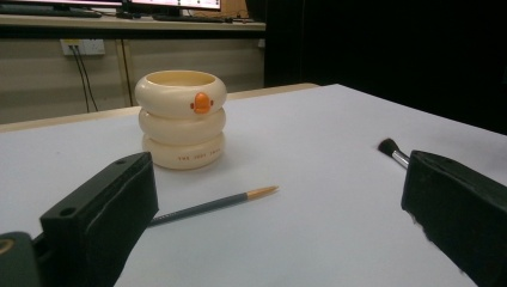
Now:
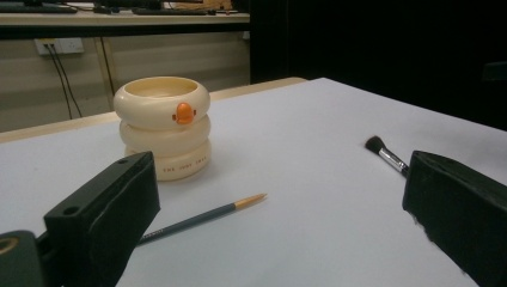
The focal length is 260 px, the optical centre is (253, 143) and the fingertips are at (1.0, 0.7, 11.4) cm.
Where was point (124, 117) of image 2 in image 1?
[144, 105]
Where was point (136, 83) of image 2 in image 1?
[157, 74]
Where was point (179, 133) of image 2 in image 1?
[196, 123]
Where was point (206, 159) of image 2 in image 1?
[219, 151]
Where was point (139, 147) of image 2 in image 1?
[156, 135]
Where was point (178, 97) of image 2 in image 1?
[197, 87]
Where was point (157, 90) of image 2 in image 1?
[176, 81]
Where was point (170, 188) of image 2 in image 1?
[183, 176]
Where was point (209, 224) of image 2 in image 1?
[220, 211]
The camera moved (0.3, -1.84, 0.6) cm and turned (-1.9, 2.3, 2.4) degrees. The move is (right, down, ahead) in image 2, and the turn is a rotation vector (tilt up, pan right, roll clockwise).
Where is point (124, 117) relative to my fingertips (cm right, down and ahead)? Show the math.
In image 1: (144, 105)
Lens distortion: small
With the camera's turn undone = (144, 105) rotated by (1.9, -2.3, -2.4) degrees = (129, 100)
Disparity in y = 100 - 117 = -17 px
Pixels from centre = 100 - 143 = -43 px
Depth = (focal length × move down - pixels from centre × move ahead) / disparity = (260 × (-1.84) - (-43) × 0.6) / (-17) = (-478.4 - (-25.8)) / (-17) = -452.6 / (-17) = 26.6 cm
Right of the camera = (x - centre x) × depth / focal length = (124 - 253) × 26.6 / 260 = -13.2 cm
Down from the camera = (y - centre y) × depth / focal length = (117 - 143) × 26.6 / 260 = -2.7 cm
Offset = (right, down, depth) - fingertips = (-13.2, -2.7, 26.6) - (1.0, 0.7, 11.4) = (-14.2, -3.4, 15.2) cm
Between the fingers? no
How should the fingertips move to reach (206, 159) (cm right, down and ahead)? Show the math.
In image 1: (219, 151)
Lens distortion: small
With the camera's turn undone = (219, 151) rotated by (1.9, -2.3, -2.4) degrees = (209, 144)
Disparity in y = 144 - 159 = -15 px
Pixels from centre = 144 - 143 = 1 px
Depth = (focal length × move down - pixels from centre × move ahead) / disparity = (260 × (-1.84) - 1 × 0.6) / (-15) = (-478.4 - 0.6) / (-15) = -479 / (-15) = 31.9 cm
Right of the camera = (x - centre x) × depth / focal length = (206 - 253) × 31.9 / 260 = -5.8 cm
Down from the camera = (y - centre y) × depth / focal length = (159 - 143) × 31.9 / 260 = 2.0 cm
Offset = (right, down, depth) - fingertips = (-5.8, 2.0, 31.9) - (1.0, 0.7, 11.4) = (-6.8, 1.3, 20.5) cm
Between the fingers? no
